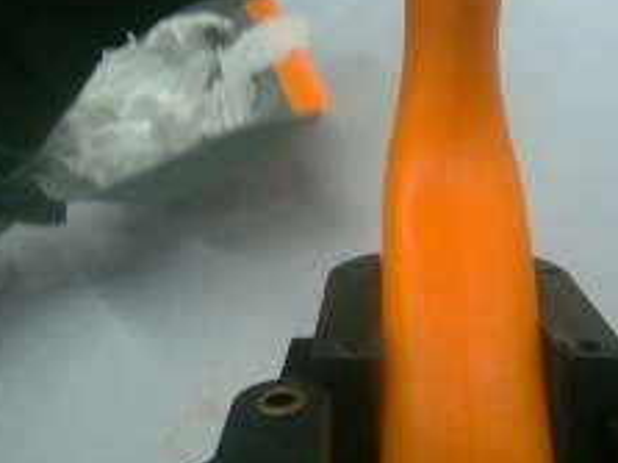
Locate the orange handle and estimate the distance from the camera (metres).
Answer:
(464, 314), 0.081 metres

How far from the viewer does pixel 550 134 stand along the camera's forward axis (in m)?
0.290

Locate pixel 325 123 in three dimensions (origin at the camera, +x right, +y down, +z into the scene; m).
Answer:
(0.012, -0.068, 0.389)

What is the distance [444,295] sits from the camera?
0.083 m

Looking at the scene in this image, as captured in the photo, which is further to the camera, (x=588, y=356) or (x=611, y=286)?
(x=611, y=286)

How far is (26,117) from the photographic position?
1.133 m

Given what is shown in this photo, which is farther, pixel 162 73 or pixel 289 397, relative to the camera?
pixel 162 73

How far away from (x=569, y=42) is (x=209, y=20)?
198mm

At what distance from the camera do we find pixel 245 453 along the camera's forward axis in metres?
0.062

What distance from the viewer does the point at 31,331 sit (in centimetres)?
37.4

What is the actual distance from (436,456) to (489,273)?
1.06 inches

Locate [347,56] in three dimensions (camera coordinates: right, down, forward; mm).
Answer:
(29, -123, 436)

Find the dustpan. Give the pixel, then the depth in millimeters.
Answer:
(167, 170), 301 millimeters

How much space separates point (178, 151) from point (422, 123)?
7.98 inches

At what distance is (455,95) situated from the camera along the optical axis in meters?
0.100

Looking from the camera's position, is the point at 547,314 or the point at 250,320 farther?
the point at 250,320

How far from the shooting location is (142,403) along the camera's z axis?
0.959ft

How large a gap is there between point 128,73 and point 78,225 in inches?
6.18

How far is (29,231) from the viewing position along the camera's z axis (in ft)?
1.495
